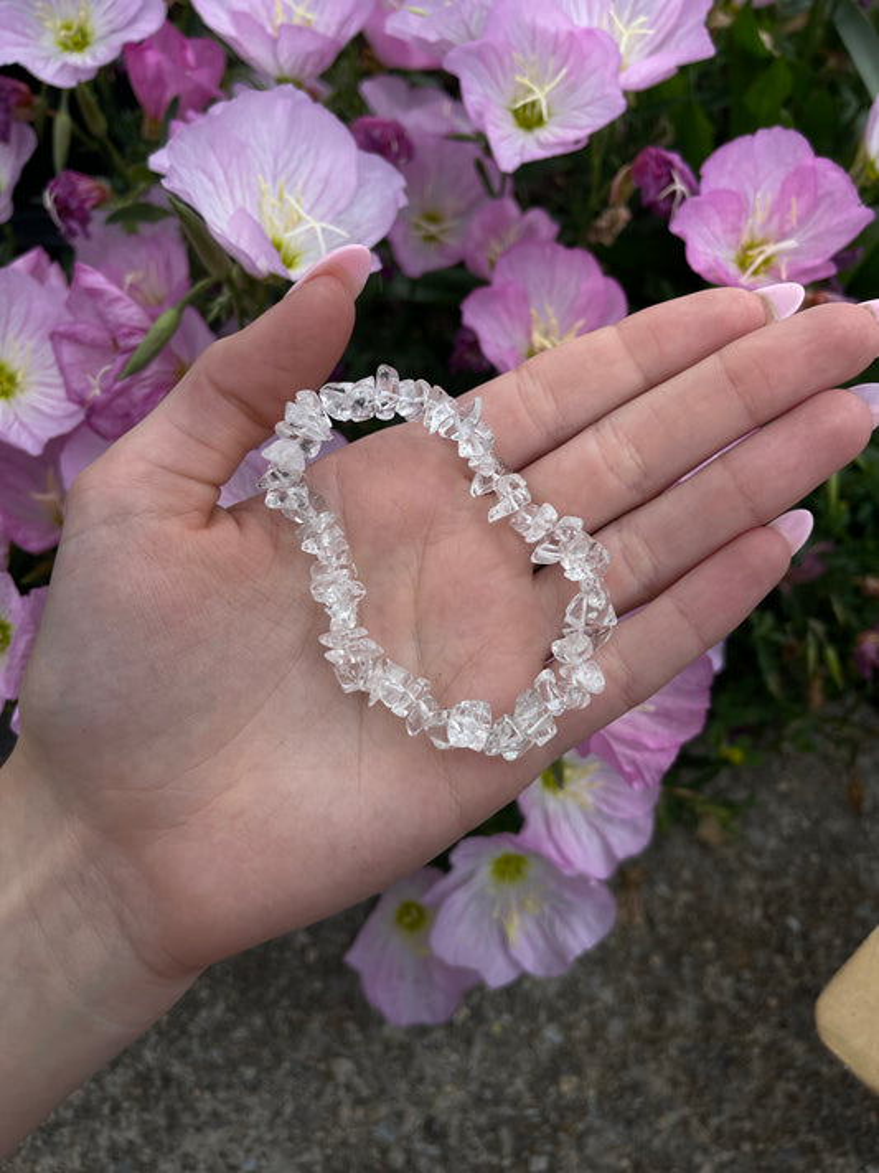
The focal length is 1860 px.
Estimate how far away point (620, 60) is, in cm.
36.1
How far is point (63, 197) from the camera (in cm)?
37.8
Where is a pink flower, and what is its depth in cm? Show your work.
Pixel: (279, 182)
Edges: (167, 146), (394, 215)
Size in the image = √((394 - 167)² + (215 - 146)²) = 237 px
Real size ≈ 4.7 cm
Distance = focal length · real size / size in the image = 1860 · 4.7 / 237 = 36.9 cm
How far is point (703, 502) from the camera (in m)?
0.36
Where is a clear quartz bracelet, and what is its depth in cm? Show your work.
Pixel: (348, 593)
Edges: (305, 391), (553, 734)
Size in the image = √((553 - 305)² + (734 - 391)²) = 423 px
Real size ≈ 8.2 cm
Distance = focal length · real size / size in the image = 1860 · 8.2 / 423 = 36.1 cm
